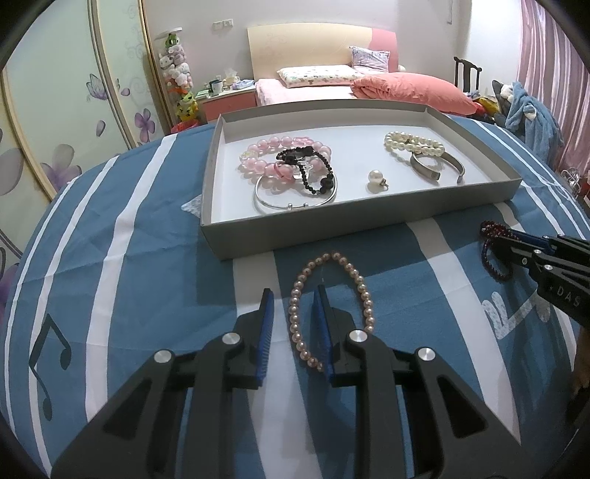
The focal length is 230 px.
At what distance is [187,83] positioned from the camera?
1422mm

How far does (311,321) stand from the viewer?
0.120 meters

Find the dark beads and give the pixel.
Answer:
[487,254]

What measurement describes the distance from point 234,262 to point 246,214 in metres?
0.043

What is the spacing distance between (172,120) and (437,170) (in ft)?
7.415

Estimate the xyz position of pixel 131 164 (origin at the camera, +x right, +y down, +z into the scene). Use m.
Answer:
(-0.246, -0.115, 0.264)

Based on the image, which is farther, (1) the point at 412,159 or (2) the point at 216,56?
(2) the point at 216,56

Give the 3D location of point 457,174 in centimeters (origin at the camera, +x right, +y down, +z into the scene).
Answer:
(18.4, -7.5, 19.9)

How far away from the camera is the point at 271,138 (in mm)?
228

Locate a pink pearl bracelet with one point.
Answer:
(363, 295)

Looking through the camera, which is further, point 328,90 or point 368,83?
point 328,90

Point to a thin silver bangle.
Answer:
[280, 205]

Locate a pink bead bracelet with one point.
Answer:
[266,147]

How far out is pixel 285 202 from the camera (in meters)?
0.178

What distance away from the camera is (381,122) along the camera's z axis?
0.282m

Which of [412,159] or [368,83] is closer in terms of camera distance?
[412,159]

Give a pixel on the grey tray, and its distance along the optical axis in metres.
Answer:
[332, 225], 0.140 metres

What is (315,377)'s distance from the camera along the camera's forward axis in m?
0.100

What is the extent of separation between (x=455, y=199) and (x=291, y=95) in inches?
57.98

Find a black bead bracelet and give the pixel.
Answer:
(313, 173)

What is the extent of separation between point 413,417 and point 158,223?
21.5 cm

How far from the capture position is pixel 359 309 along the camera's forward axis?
0.122 meters

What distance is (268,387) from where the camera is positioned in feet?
0.319
